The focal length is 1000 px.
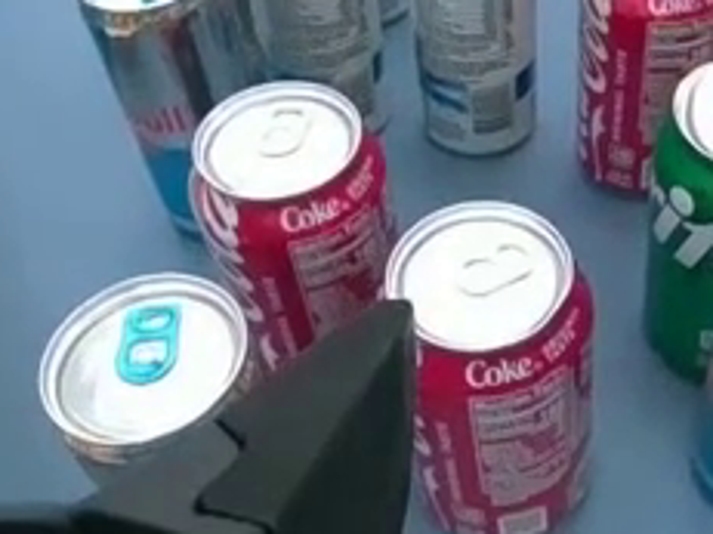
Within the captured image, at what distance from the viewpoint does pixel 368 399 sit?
0.084 m

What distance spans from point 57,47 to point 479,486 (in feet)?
1.247

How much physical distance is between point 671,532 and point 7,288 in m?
0.302

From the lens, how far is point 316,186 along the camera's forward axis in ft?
1.054

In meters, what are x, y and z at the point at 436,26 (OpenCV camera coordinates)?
(0.035, -0.104, 0.429)

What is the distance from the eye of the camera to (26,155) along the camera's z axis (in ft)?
1.750

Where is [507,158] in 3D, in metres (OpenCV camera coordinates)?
(0.075, -0.053, 0.485)

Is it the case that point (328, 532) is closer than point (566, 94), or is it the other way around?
point (328, 532)

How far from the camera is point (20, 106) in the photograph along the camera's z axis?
1.832 feet

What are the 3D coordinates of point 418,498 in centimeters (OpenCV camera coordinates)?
(2.5, 8.5, 38.2)

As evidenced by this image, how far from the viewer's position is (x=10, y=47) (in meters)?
0.590

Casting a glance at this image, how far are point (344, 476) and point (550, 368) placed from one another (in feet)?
0.697

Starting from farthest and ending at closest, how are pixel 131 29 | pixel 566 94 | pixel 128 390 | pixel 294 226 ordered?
1. pixel 566 94
2. pixel 131 29
3. pixel 294 226
4. pixel 128 390

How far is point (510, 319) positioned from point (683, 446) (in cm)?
13.9

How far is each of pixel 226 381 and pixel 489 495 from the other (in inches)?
4.24

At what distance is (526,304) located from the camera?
0.925 feet

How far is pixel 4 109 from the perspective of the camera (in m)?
0.558

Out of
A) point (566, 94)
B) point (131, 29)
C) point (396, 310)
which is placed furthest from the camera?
point (566, 94)

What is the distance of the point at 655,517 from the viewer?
0.362m

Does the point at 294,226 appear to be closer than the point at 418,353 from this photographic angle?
No

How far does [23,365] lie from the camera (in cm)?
45.1

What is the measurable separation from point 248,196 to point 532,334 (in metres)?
0.102

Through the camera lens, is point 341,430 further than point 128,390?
No
